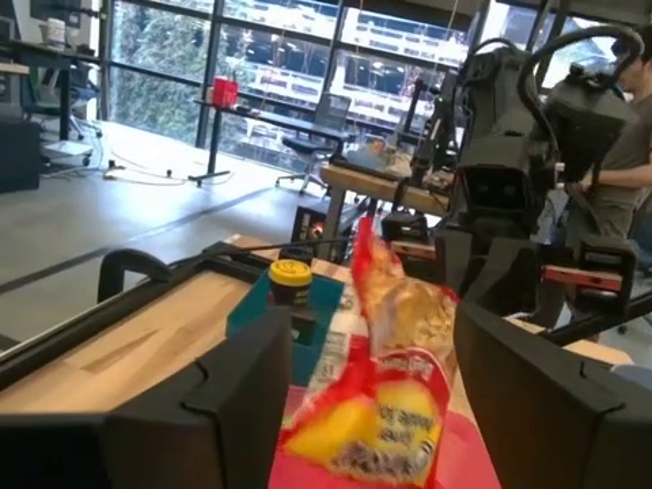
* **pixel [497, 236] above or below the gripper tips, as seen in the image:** above
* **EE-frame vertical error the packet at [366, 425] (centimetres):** down 6.5
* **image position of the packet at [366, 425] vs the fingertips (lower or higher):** lower
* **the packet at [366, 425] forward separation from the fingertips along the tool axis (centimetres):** 3.8
